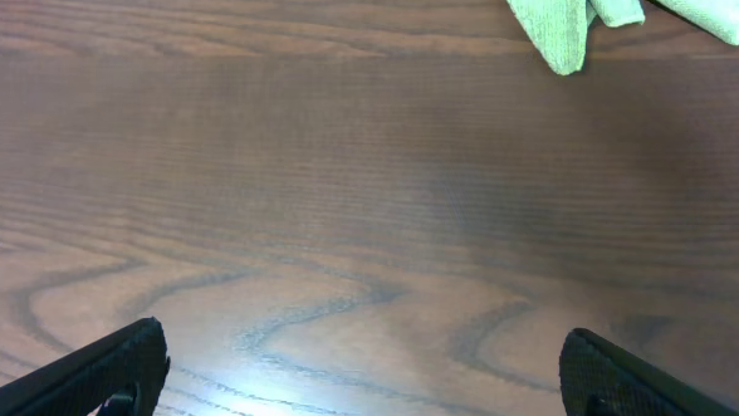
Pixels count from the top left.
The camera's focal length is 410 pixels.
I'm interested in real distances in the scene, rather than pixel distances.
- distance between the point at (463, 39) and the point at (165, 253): 11 inches
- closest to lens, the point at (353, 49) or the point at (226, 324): the point at (226, 324)
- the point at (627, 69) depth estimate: 11 inches
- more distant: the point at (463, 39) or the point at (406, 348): the point at (463, 39)
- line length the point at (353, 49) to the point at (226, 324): 9 inches
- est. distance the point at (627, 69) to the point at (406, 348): 10 inches
